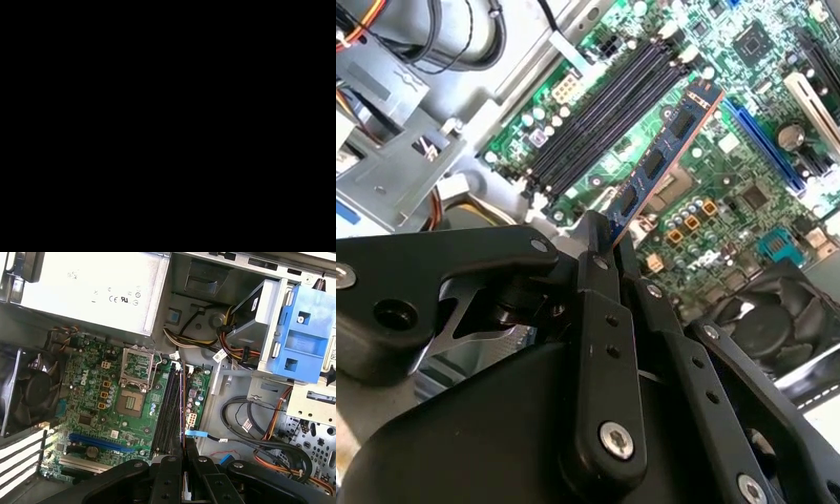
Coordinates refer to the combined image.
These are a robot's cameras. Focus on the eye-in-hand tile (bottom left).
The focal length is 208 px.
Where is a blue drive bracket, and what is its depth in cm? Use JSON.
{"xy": [304, 341], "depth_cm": 19.0}
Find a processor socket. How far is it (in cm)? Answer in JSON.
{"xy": [131, 404], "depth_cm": 34.2}
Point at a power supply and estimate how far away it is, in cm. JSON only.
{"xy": [89, 288], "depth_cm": 19.6}
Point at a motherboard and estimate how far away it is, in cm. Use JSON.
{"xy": [89, 410], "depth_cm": 34.4}
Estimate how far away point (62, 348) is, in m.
0.303
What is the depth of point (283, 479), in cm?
9.2
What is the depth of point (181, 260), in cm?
20.1
